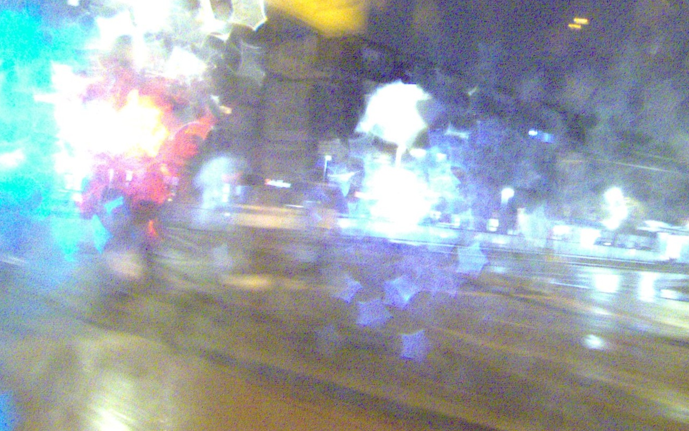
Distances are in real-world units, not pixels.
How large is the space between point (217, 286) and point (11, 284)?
347 cm

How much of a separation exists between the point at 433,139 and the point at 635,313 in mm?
47060

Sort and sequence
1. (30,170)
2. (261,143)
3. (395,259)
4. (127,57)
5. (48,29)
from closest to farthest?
(395,259) → (127,57) → (30,170) → (48,29) → (261,143)

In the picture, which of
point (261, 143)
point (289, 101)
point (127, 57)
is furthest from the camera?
point (261, 143)

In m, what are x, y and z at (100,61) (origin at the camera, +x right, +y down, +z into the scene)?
(-3.14, -1.92, 7.20)

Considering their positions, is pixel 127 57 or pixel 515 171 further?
pixel 515 171

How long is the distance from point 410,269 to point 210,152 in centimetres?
4322

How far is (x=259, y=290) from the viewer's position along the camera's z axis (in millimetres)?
5714

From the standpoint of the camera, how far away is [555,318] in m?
7.81

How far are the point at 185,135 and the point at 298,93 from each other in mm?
38823

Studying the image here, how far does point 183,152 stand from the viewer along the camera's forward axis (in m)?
42.5

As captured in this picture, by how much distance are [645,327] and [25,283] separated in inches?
374

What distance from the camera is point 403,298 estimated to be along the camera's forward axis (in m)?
4.66

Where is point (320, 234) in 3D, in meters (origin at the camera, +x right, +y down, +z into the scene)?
(-0.48, 0.38, 11.24)

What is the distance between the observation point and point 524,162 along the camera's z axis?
2524 inches

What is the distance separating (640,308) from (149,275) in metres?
11.3

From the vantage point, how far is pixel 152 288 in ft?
23.3

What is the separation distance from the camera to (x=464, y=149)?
5055 cm

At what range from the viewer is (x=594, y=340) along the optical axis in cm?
630

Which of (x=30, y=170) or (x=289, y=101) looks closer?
(x=289, y=101)

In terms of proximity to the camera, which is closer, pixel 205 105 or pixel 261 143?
pixel 205 105

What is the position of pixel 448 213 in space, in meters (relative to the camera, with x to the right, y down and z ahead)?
(12.12, -0.26, 58.46)

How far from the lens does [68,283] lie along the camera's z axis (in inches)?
293
